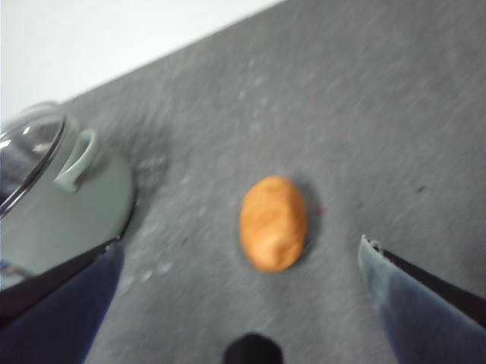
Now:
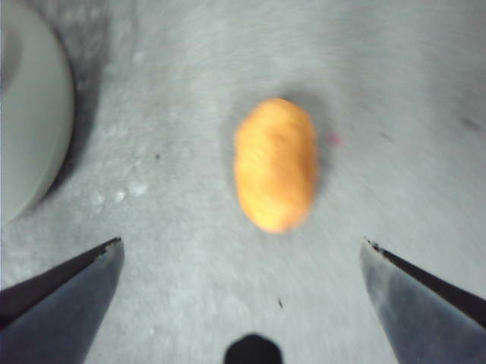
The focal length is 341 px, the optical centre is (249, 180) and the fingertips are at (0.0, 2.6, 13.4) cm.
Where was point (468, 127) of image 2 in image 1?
[421, 192]
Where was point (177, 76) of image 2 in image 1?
[209, 188]
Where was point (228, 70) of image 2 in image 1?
[246, 178]
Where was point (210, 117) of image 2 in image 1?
[229, 209]
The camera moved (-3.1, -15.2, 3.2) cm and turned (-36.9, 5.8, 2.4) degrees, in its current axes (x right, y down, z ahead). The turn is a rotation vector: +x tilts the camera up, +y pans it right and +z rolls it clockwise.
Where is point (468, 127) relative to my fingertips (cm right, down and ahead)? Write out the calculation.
Same point in image 1: (421, 192)
Lens distortion: small
Without the rotation = (421, 192) rotated by (36.9, -5.8, -2.4) degrees = (406, -61)
Shift in y = -61 - 127 = -188 px
Pixels from centre = -61 - 180 = -241 px
Depth = (focal length · move down - pixels from centre · move ahead) / shift = (341 · (-15.2) - (-241) · 3.2) / (-188) = (-5183.2 - (-771.2)) / (-188) = -4412 / (-188) = 23.5 cm
Right of the camera = (x - centre x) · depth / focal length = (468 - 249) · 23.5 / 341 = 15.1 cm
Down from the camera = (y - centre y) · depth / focal length = (127 - 180) · 23.5 / 341 = -3.7 cm
Offset = (right, down, depth) - fingertips = (15.1, -3.7, 23.5) - (0.0, 2.6, 13.4) = (15.1, -6.3, 10.1) cm
Between the fingers? no
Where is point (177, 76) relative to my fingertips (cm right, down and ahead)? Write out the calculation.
Same point in image 1: (209, 188)
Lens distortion: small
Without the rotation = (209, 188) rotated by (36.9, -5.8, -2.4) degrees = (154, -63)
Shift in y = -63 - 76 = -139 px
Pixels from centre = -63 - 180 = -243 px
Depth = (focal length · move down - pixels from centre · move ahead) / shift = (341 · (-15.2) - (-243) · 3.2) / (-139) = (-5183.2 - (-777.6)) / (-139) = -4405.6 / (-139) = 31.7 cm
Right of the camera = (x - centre x) · depth / focal length = (177 - 249) · 31.7 / 341 = -6.7 cm
Down from the camera = (y - centre y) · depth / focal length = (76 - 180) · 31.7 / 341 = -9.7 cm
Offset = (right, down, depth) - fingertips = (-6.7, -9.7, 31.7) - (0.0, 2.6, 13.4) = (-6.7, -12.3, 18.3) cm
Between the fingers? no
